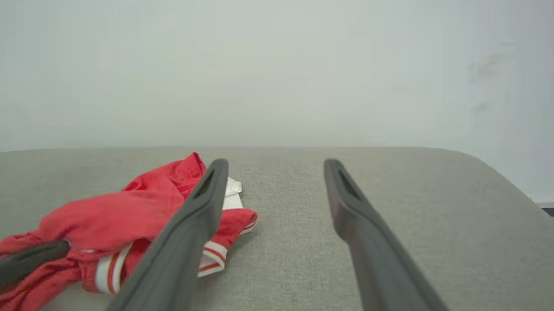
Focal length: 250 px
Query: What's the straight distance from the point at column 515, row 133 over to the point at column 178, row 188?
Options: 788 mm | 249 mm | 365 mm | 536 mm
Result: 788 mm
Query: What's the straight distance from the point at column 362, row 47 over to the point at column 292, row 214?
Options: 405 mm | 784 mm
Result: 405 mm
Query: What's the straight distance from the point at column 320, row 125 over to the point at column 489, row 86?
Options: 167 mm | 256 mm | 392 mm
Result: 392 mm
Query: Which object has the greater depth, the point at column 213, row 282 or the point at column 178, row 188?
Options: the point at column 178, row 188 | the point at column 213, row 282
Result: the point at column 178, row 188
